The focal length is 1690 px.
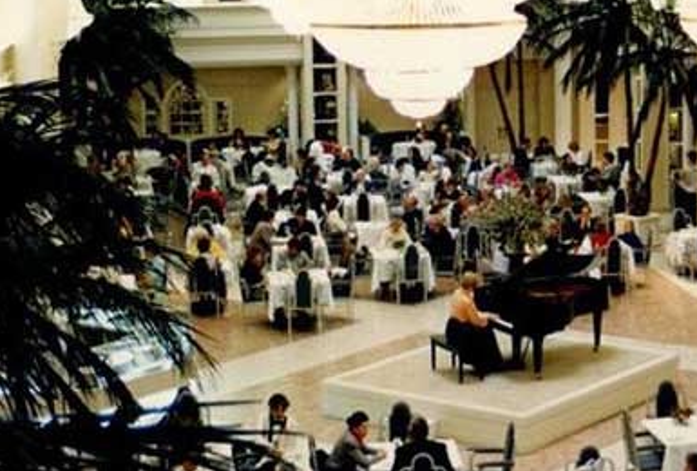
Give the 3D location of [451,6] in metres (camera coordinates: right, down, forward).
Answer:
(0.60, -1.34, 9.82)

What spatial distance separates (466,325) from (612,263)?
5878 millimetres

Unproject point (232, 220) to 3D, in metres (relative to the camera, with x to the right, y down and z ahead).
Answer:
(-1.87, -0.26, 27.52)

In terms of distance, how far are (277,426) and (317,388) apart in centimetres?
452

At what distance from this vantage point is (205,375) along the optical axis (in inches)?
705

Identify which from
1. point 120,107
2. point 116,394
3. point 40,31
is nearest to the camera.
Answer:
point 116,394

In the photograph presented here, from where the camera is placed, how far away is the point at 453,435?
633 inches

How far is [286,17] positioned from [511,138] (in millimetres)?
15783

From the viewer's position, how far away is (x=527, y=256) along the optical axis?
19.9m

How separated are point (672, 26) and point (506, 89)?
10701 mm

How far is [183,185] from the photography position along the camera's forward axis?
26.4 metres

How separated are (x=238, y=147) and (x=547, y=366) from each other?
14.3m

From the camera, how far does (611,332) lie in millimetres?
19900

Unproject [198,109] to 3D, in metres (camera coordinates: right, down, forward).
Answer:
(-3.03, -2.55, 34.31)

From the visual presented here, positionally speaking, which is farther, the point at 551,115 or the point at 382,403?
the point at 551,115

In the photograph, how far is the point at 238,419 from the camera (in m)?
15.6

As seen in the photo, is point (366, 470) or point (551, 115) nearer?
point (366, 470)

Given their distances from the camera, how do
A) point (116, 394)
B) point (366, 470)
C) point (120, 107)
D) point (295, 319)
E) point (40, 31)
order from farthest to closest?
point (295, 319)
point (40, 31)
point (366, 470)
point (120, 107)
point (116, 394)

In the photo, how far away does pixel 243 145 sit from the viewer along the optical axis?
3064 centimetres

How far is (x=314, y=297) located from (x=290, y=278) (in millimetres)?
371

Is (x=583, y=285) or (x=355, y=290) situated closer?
(x=583, y=285)

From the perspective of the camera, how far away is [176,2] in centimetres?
3264

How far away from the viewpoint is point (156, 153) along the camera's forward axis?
1203 inches
